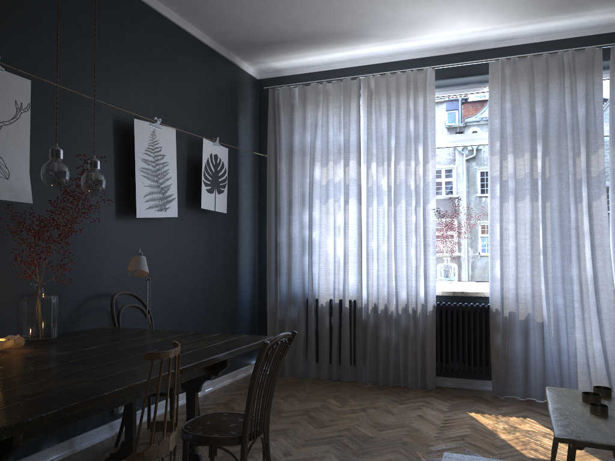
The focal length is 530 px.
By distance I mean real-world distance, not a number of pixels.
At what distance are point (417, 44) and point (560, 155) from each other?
1538 mm

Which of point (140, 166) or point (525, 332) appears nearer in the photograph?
point (140, 166)

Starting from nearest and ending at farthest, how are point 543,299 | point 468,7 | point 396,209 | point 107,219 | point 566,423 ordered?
1. point 566,423
2. point 107,219
3. point 468,7
4. point 543,299
5. point 396,209

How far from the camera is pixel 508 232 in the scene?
14.2 feet

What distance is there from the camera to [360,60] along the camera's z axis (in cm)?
503

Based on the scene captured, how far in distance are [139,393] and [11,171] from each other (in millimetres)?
1341

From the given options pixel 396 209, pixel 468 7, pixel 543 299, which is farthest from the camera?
pixel 396 209

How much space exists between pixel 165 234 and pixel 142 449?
153 cm

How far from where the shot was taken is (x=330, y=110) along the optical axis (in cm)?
500

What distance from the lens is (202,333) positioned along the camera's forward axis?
2906 millimetres

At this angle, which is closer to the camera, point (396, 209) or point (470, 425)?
point (470, 425)

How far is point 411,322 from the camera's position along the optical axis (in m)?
4.60

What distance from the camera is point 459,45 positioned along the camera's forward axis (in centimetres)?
469

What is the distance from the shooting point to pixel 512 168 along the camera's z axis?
437 centimetres

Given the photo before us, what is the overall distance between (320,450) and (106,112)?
8.16ft

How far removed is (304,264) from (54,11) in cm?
289

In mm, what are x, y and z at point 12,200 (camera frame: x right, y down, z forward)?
(-1459, -189, 2637)

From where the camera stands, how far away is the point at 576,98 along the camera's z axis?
4.18m

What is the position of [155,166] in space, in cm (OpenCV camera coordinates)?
(-107, -51, 373)

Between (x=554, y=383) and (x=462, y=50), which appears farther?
(x=462, y=50)

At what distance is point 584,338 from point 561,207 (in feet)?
3.38

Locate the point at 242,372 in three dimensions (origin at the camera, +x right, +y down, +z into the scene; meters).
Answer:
(-0.61, 1.26, 5.03)

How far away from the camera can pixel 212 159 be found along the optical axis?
441cm
